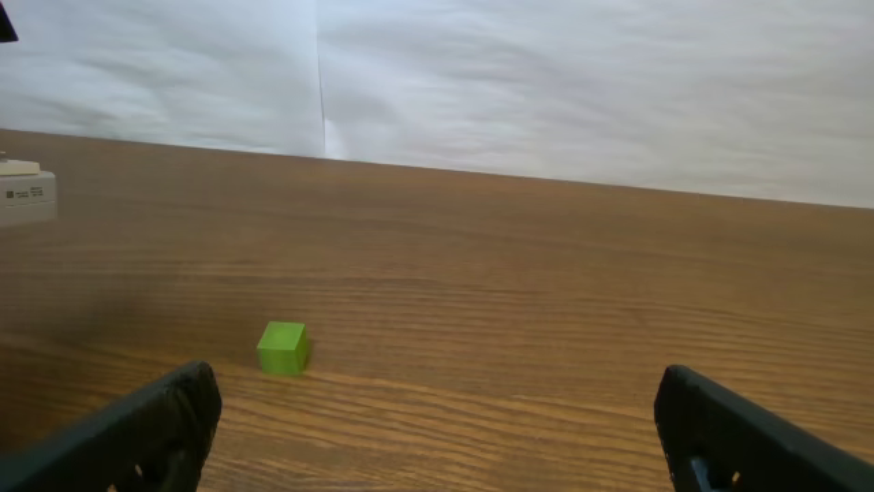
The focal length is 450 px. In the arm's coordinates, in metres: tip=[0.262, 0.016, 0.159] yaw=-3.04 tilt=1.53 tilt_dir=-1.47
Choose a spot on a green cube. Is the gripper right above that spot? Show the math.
Green cube: at (283, 346)
Going straight down, the gripper lands: below the image
Error right in the image ≈ -0.101 m
Error up in the image ≈ 0.160 m
Image right, in the arm's axes = (cos(yaw), sin(yaw)) = (cos(-3.04), sin(-3.04)) = (-0.995, -0.101)
Image up, in the arm's axes = (-sin(yaw), cos(yaw)) = (0.101, -0.995)
Move = error right × image right + error up × image up = -0.101 × (-0.995, -0.101) + 0.160 × (0.101, -0.995) = (0.117, -0.149) m
Goal = tip + move = (0.262, 0.016) + (0.117, -0.149) = (0.379, -0.133) m
Length of the move = √(0.117² + (-0.149)²) = 0.189 m
Lined up (within 0.02 m)? 0.189 ≥ 0.02, so no
